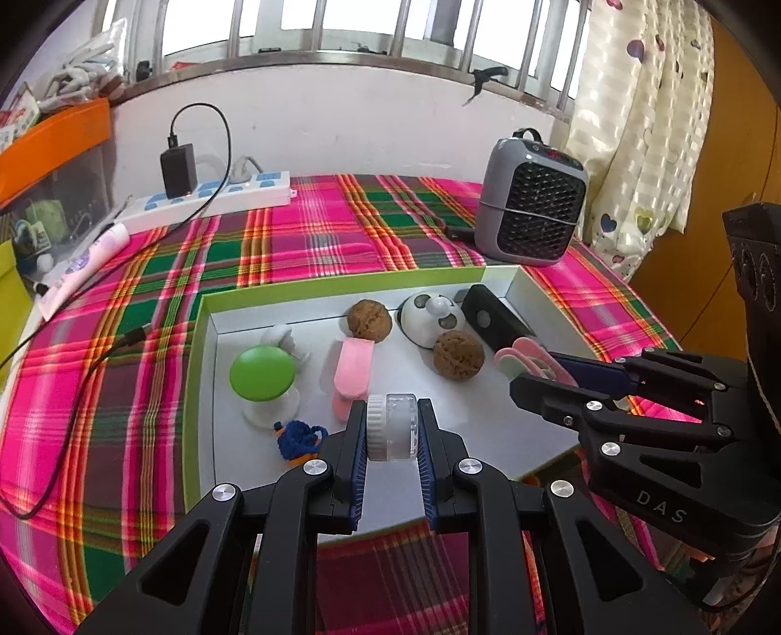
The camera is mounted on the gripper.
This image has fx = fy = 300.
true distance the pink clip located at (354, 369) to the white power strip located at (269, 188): 27.9 cm
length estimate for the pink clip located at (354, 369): 4.5 cm
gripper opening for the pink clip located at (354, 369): 1.7 cm
